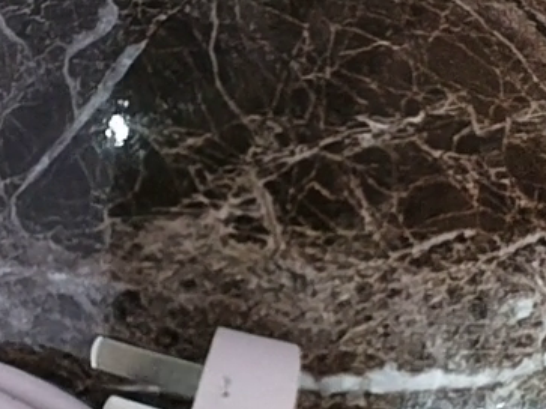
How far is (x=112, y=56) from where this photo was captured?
0.104 meters

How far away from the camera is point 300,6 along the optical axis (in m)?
0.103

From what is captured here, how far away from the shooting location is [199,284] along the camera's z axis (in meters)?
0.105

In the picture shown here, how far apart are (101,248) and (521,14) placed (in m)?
0.106

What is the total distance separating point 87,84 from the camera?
104mm

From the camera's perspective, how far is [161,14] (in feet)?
0.339

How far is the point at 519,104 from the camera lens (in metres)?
0.102

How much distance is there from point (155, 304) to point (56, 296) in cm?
2.3

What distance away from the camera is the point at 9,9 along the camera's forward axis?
0.341ft

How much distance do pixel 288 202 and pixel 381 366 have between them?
4.0 cm

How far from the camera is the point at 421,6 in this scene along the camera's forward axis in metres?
0.102

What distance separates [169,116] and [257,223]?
29mm

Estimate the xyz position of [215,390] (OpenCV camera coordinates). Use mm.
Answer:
(-8, 28, 73)

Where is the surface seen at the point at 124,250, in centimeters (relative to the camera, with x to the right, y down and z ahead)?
(-3.1, 1.0, 10.5)

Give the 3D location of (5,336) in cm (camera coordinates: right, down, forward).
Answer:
(-6.2, 3.1, 10.6)

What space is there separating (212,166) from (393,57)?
0.143 ft

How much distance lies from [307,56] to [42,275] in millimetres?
74

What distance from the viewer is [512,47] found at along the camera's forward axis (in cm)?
10.2
